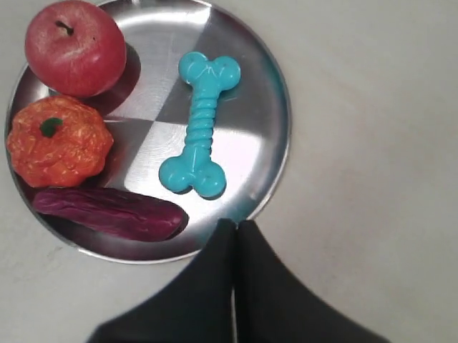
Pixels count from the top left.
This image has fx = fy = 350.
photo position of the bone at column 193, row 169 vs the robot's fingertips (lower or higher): higher
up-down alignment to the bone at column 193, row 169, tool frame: 4.4 cm down
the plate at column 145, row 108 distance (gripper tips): 25.1 cm
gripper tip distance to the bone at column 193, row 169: 19.0 cm
